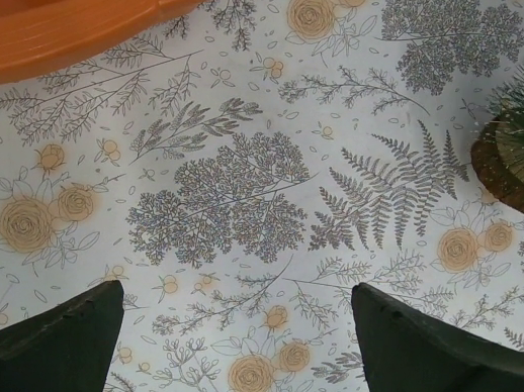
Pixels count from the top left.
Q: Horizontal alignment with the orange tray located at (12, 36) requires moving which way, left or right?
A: Left
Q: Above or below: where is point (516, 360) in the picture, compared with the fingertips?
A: Below
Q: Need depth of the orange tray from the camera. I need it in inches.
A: 7.5 inches
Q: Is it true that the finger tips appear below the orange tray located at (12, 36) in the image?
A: Yes
